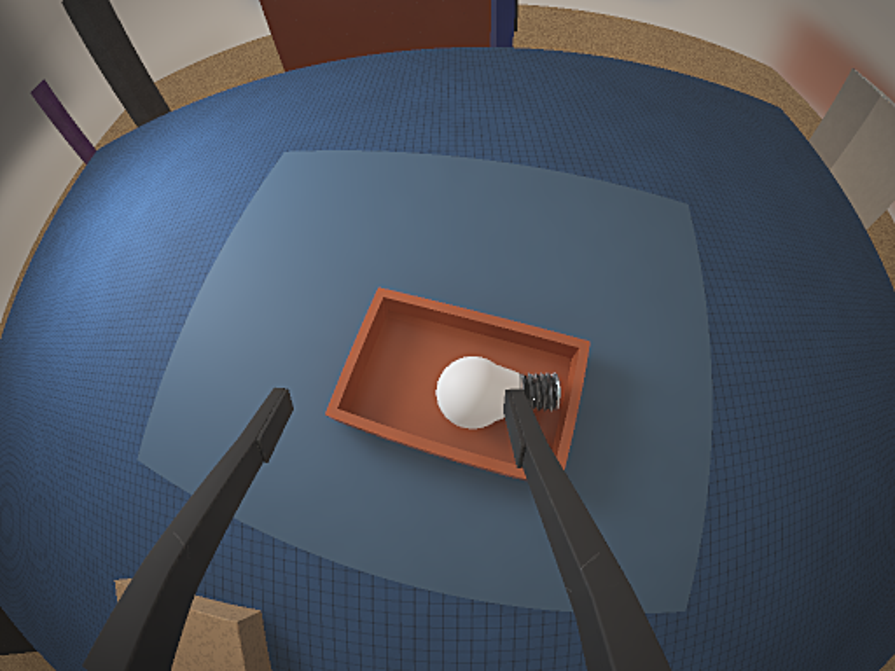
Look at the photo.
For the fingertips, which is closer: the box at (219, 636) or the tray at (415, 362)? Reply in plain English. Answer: Between the box at (219, 636) and the tray at (415, 362), the closer to the fingers is the tray.
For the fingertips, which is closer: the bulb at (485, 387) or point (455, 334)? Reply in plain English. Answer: Between the bulb at (485, 387) and point (455, 334), the closer to the fingers is the bulb at (485, 387).
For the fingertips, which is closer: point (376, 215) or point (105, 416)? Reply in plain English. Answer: Between point (376, 215) and point (105, 416), the closer to the fingers is point (376, 215).
